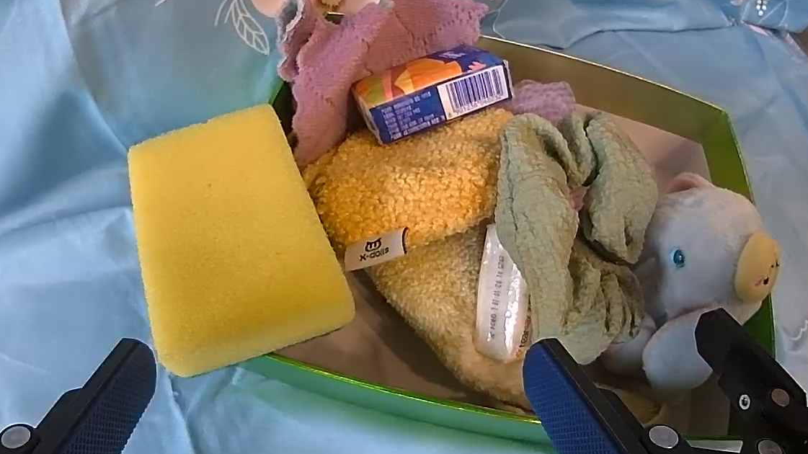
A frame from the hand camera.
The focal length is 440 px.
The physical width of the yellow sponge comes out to 0.061 m.
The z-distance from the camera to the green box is 0.136 m.
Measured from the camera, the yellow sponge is 0.139 m away.
